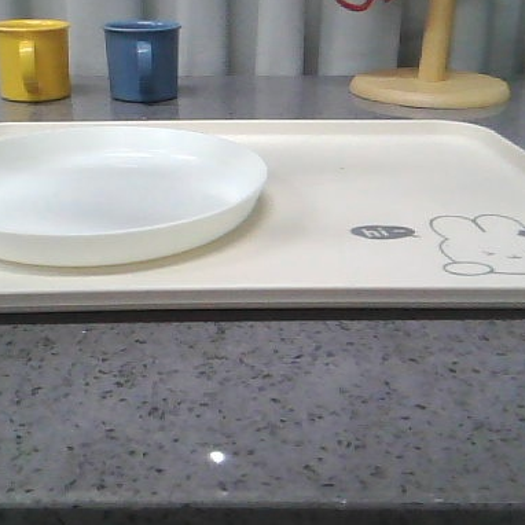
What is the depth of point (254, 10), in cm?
79.4
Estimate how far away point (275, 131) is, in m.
0.50
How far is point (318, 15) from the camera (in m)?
0.80
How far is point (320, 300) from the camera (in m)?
0.26
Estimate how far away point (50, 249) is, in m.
0.29
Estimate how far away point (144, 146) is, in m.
0.45
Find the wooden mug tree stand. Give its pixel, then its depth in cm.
(432, 85), 66.2 cm
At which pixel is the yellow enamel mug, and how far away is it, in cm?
(32, 55), 60.2 cm
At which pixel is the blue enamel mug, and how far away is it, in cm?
(142, 62), 60.5 cm
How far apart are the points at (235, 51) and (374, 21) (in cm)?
16.8
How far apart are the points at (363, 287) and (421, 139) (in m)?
0.28
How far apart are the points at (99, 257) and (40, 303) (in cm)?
4.2
